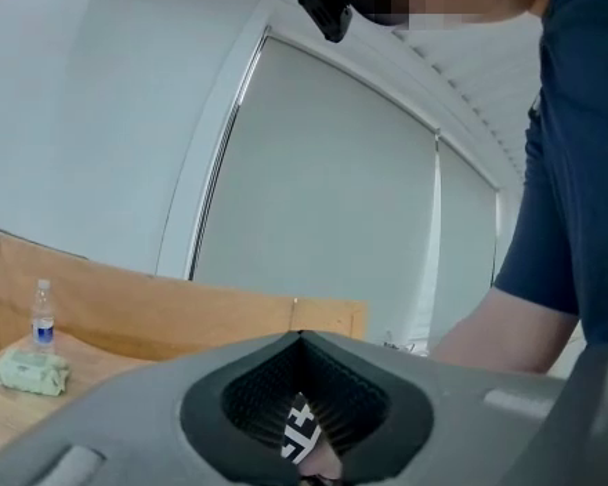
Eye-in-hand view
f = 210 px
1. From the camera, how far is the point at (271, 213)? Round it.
1.03 meters
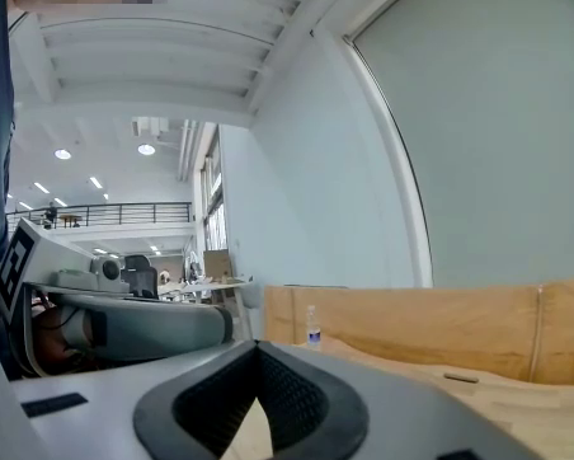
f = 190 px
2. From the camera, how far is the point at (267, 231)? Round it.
1.78 meters
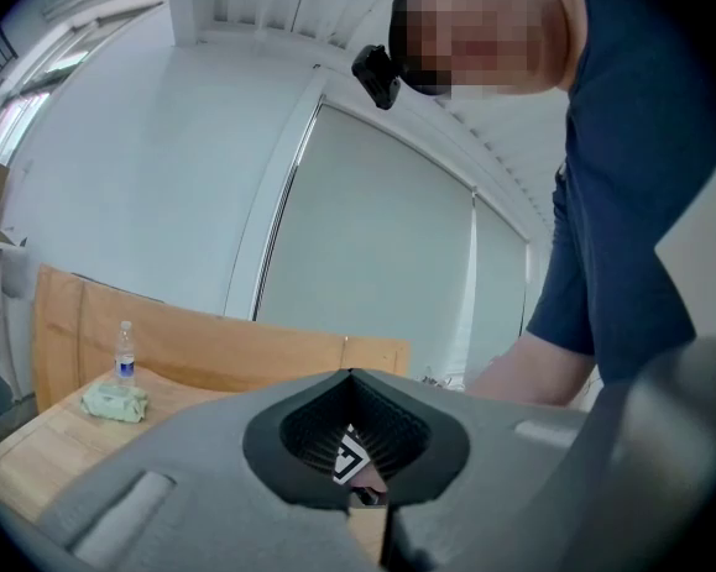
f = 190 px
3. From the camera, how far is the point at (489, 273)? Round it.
1.78 meters
